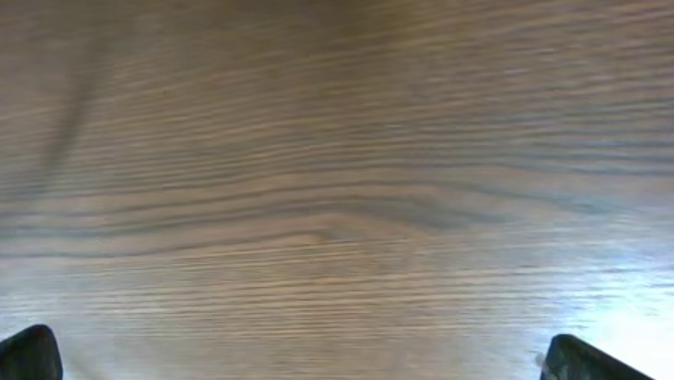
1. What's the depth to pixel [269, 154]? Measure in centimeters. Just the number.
19.2
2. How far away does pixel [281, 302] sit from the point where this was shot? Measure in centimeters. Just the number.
20.7
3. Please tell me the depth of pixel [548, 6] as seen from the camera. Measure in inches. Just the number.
6.4
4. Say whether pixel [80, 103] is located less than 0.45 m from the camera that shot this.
yes
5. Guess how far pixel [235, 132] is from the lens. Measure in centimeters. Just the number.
19.2
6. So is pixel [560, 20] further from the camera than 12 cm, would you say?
yes
